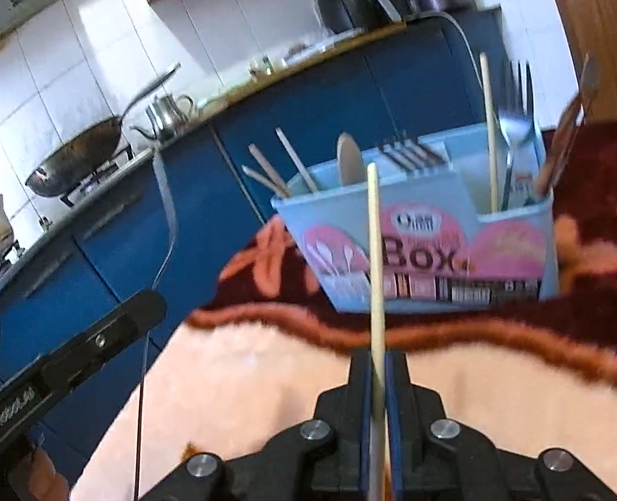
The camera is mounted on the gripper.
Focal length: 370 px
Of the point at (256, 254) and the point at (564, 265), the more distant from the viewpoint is the point at (256, 254).
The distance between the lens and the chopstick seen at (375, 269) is thirteen centimetres.
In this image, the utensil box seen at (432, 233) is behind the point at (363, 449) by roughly fourteen centimetres.
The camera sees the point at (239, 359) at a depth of thirty-one centimetres.
